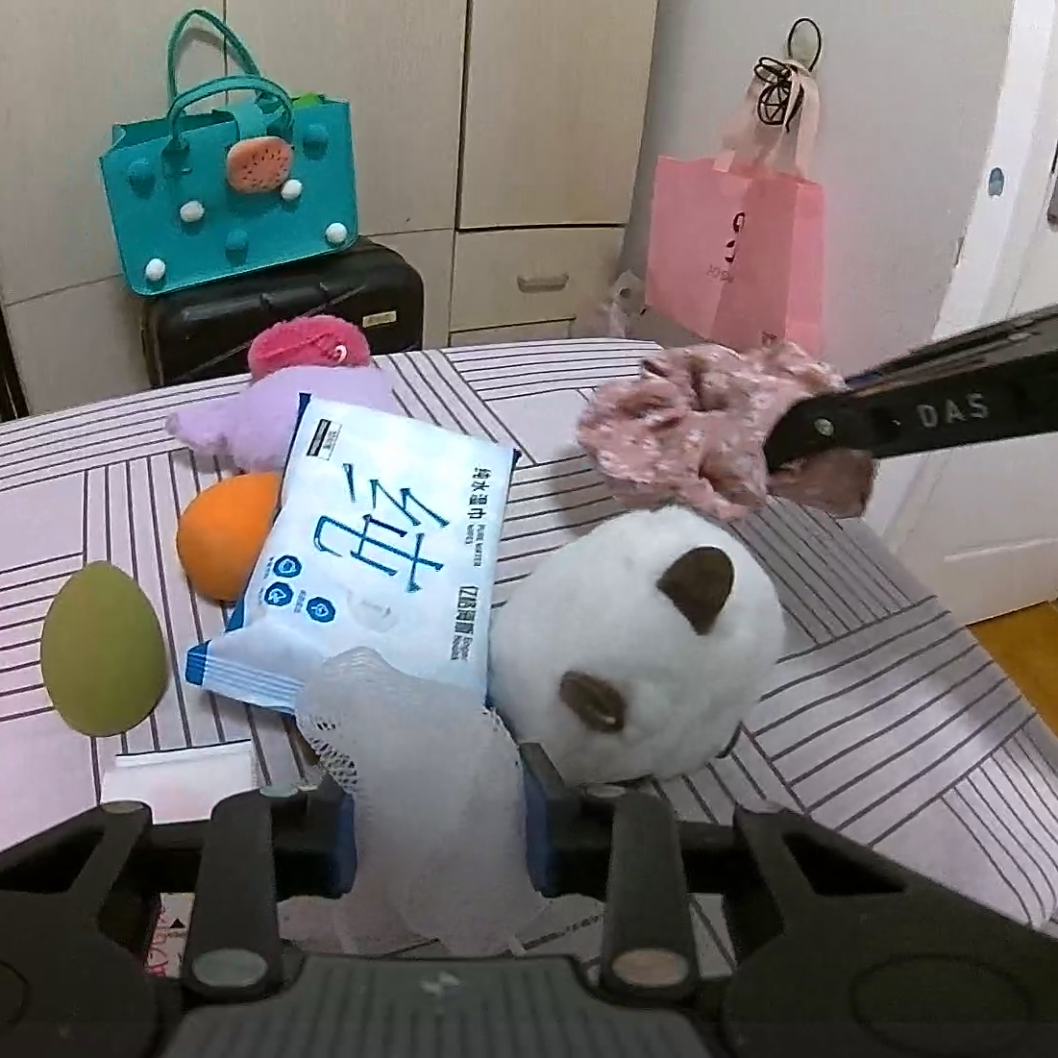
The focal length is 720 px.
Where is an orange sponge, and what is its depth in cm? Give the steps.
Pixel: (227, 529)
Endpoints: (195, 593), (246, 473)
Span in the image = sqrt((246 - 195)^2 + (593 - 473)^2) = 130 px
True span: about 4.4 cm
Distance = focal length * true span / span in the image = 720 * 4.4 / 130 = 24.4 cm
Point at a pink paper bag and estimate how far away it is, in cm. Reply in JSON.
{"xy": [734, 240], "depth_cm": 84.2}
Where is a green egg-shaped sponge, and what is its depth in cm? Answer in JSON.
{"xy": [102, 649], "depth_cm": 18.6}
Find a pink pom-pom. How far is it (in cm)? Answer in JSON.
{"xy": [303, 347], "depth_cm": 31.2}
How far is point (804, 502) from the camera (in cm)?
22.4
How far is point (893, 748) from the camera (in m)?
0.21
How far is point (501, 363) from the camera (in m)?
0.39
